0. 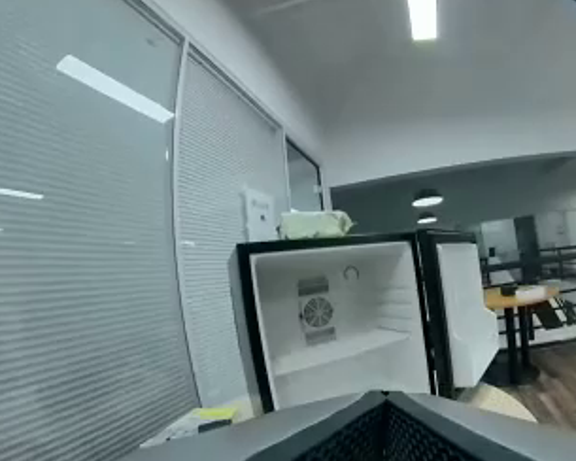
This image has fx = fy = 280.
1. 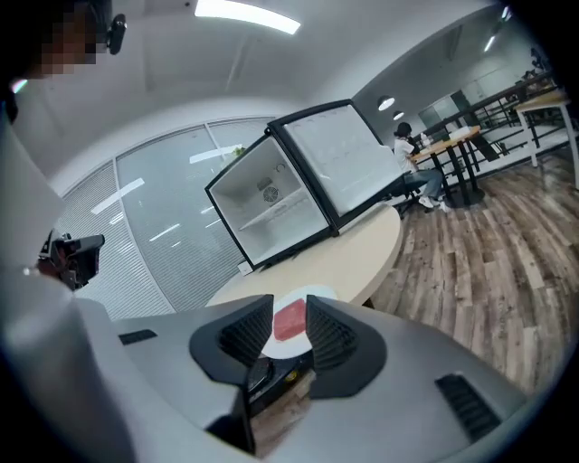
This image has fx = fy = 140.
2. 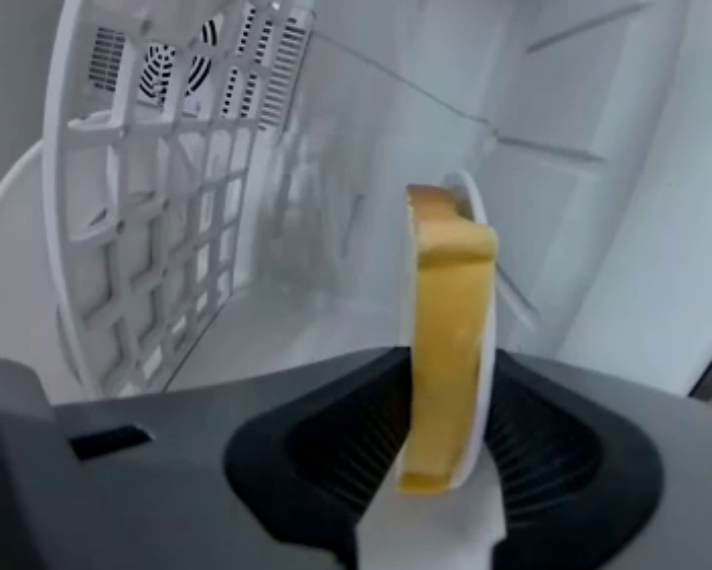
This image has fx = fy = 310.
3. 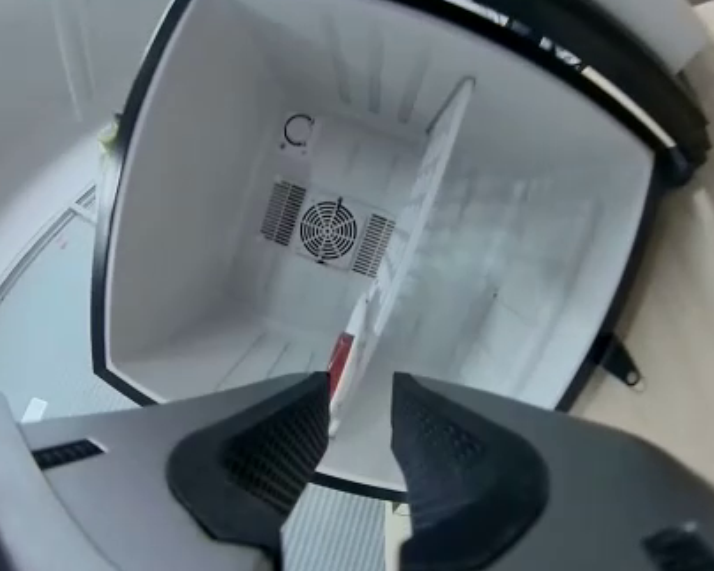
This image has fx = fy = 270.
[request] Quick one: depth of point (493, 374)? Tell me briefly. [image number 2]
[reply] Roughly 10 centimeters from the viewpoint.
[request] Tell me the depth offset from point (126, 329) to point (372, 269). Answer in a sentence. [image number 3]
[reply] Point (372, 269) is 16 centimeters farther back.
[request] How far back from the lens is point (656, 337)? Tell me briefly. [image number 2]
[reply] Maybe 6 centimeters.
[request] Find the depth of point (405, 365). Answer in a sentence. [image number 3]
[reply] That's 43 centimeters.
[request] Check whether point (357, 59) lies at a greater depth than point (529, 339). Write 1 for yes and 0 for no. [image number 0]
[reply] 1
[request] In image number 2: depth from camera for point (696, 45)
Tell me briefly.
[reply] 3 centimeters from the camera.
